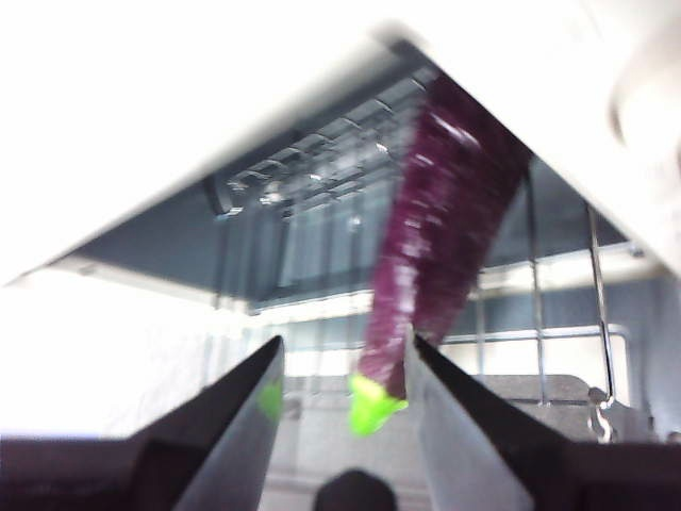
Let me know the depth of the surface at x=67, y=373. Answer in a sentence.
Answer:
The surface at x=67, y=373 sits about 60.1 centimeters away.
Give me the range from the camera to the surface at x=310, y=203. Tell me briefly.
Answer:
Estimated at 37.3 centimeters.
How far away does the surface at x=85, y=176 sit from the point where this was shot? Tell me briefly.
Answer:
Around 16.2 centimeters.
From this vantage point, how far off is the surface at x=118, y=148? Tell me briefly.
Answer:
Close to 14.3 centimeters.
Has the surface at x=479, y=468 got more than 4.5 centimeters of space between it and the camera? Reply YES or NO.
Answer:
YES
